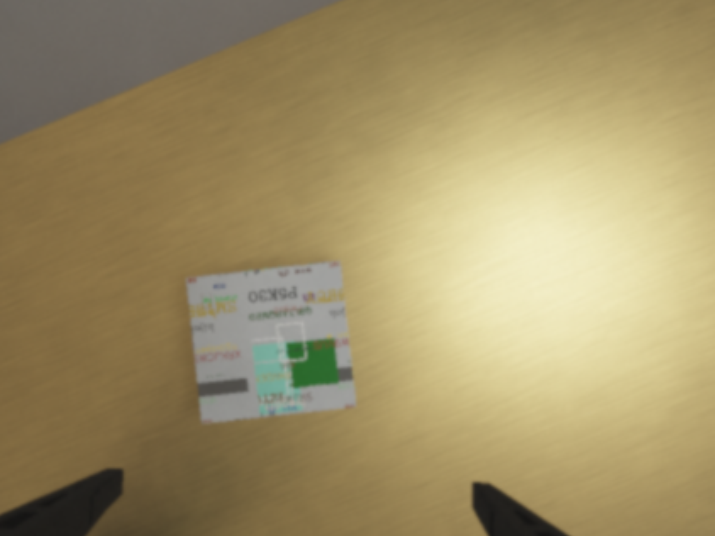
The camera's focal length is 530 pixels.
The arm's lateral step to align the jaws with the box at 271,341 is four centimetres to the left.
Right now, the spot at 253,279 is twenty-five centimetres from the gripper tips.
Per the wrist feed, pointing the jaws at the spot at 317,518 needs a move down.
